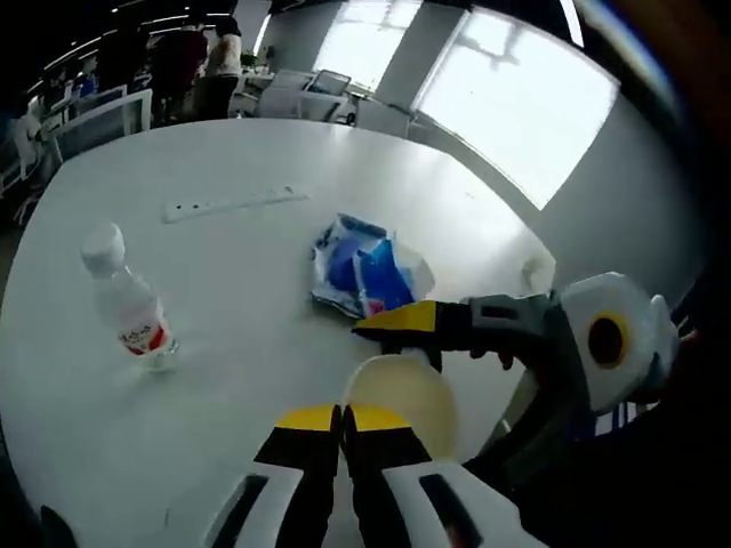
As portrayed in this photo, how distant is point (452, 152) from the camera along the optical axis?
6.884 feet

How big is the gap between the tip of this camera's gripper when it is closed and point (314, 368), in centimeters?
16.7

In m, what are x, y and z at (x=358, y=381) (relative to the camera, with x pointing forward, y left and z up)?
(0.114, -0.003, -0.045)

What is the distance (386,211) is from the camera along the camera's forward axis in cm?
54.7

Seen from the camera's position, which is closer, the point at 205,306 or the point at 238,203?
the point at 205,306

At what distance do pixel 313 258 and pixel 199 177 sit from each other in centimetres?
33.6

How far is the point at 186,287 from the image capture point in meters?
0.274

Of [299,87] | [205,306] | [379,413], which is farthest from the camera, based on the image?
[299,87]

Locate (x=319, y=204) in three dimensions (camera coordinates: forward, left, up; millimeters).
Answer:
(472, 68, 174)

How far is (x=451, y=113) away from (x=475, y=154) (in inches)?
23.98

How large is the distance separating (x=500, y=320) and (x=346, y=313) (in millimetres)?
228

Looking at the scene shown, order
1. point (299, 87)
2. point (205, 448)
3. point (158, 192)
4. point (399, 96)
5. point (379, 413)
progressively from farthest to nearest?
point (399, 96), point (299, 87), point (158, 192), point (205, 448), point (379, 413)

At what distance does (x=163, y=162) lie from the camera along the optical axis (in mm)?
406

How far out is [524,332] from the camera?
117 millimetres

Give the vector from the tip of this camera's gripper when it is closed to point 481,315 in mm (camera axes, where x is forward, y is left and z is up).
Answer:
(5, -79, 36)

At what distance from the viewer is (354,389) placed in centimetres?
11.3

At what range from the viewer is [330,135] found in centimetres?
77.9

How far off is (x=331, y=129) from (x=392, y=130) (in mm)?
669

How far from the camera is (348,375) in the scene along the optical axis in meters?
0.289

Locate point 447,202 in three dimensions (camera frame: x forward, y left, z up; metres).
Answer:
(0.742, -0.320, 0.298)

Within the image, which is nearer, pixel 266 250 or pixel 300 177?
pixel 266 250

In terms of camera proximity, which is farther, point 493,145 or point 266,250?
point 493,145

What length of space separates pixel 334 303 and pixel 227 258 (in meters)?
0.173

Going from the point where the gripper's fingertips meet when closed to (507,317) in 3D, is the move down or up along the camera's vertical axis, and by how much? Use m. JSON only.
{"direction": "up", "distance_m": 0.034}

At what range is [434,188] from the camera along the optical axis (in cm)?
77.9

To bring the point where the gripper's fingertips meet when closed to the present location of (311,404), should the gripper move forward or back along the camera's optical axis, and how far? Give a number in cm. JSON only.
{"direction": "forward", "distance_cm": 12.8}

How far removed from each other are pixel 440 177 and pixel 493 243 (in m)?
0.392
